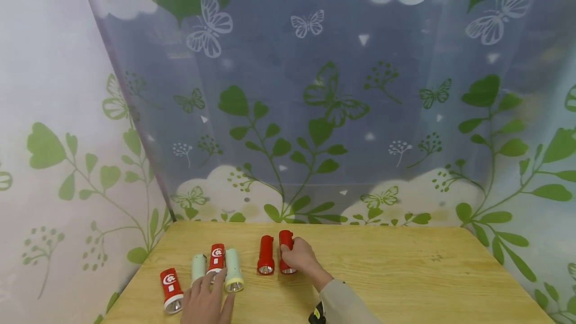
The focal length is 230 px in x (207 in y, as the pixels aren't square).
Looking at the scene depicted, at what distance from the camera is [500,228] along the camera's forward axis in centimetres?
61.6

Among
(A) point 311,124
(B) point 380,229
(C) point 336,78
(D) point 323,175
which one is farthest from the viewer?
(B) point 380,229

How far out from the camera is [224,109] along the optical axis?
58.0 centimetres

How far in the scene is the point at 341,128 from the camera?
1.938ft

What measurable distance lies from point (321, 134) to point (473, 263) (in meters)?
0.577

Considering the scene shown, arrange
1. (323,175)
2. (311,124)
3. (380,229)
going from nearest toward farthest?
(311,124) → (323,175) → (380,229)

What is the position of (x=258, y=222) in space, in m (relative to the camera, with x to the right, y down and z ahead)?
(-0.101, 0.231, 0.777)

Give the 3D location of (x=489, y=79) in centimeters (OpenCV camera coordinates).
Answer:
(47.1, -21.4, 52.9)

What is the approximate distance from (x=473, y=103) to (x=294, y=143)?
45.2 cm

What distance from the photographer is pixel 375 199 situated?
2.289 feet

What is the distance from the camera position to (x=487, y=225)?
65.4 cm

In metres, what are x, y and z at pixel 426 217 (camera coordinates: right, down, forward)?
(0.442, 0.196, 0.723)

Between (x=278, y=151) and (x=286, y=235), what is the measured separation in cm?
25.9

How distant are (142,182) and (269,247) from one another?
1.336 feet

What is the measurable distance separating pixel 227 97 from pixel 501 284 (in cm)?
87.1

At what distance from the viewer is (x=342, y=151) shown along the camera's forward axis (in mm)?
616

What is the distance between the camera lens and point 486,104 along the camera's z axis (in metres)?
0.553

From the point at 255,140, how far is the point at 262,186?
0.172 metres

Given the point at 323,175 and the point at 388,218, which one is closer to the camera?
the point at 323,175

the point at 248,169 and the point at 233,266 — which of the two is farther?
the point at 248,169

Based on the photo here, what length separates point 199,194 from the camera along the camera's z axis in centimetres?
73.4

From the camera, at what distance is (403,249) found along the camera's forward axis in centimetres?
66.7

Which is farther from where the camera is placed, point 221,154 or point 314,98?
point 221,154
